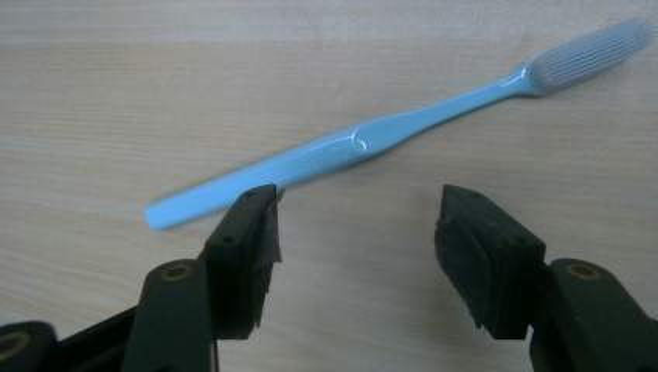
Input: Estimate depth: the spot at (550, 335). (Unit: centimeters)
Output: 6.2
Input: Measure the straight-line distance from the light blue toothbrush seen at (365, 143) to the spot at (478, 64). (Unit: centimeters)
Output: 4.5
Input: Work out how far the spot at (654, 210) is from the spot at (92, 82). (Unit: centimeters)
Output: 23.1
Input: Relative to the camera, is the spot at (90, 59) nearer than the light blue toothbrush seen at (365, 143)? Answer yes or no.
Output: no
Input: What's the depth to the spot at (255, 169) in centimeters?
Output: 13.9
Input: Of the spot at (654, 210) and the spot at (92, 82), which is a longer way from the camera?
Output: spot at (92, 82)
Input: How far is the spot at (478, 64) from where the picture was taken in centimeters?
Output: 11.1
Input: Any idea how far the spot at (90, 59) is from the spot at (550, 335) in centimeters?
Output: 20.4
